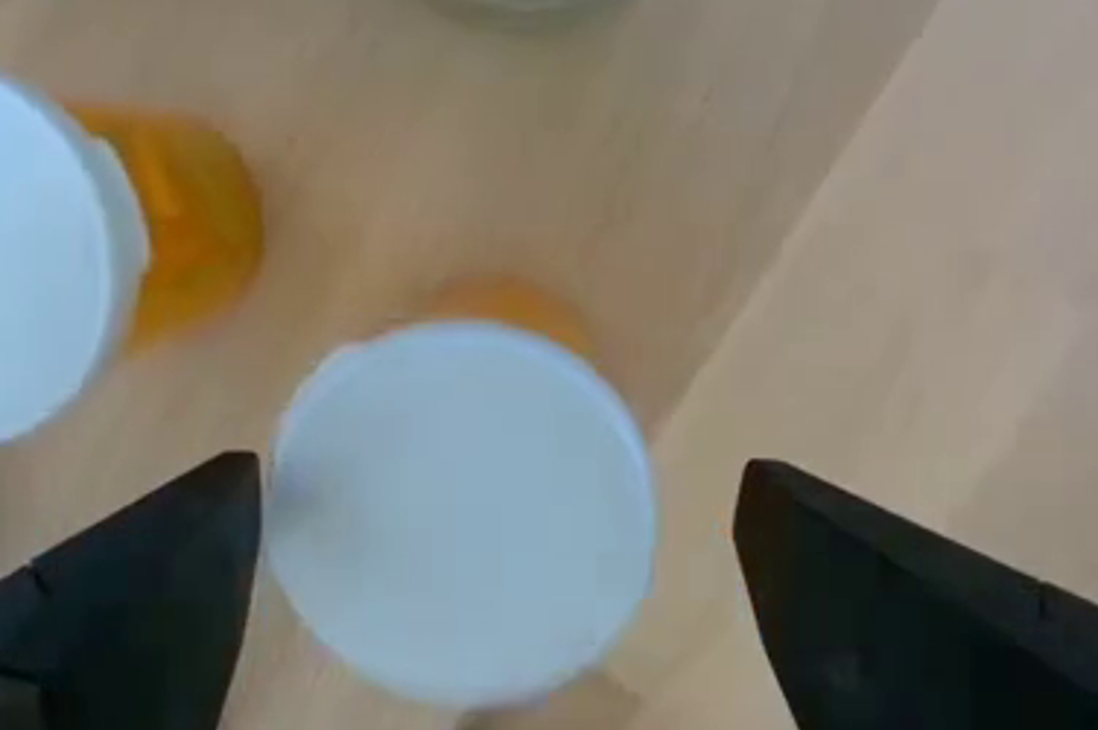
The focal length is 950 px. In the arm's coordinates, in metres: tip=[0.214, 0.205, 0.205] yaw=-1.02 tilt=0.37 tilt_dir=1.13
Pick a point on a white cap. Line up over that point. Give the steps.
White cap: pixel (462, 506)
Spot straight below the gripper: (503, 501)
Gap right in the picture ≈ -0.004 m
Gap up in the picture ≈ 0.000 m
Picture right, in the arm's axes = (cos(yaw), sin(yaw)) = (cos(-1.02), sin(-1.02)) = (0.523, -0.852)
Picture up, in the arm's axes = (-sin(yaw), cos(yaw)) = (0.852, 0.523)
Move = gap right × picture right + gap up × picture up = -0.004 × (0.523, -0.852) + 0.000 × (0.852, 0.523) = (-0.002, 0.003) m
Target = tip + move = (0.214, 0.205) + (-0.002, 0.003) = (0.212, 0.208) m
Length of the move = √((-0.002)² + 0.003²) = 0.004 m
Lined up before moving (within 0.02 m)? 0.004 < 0.02, so yes
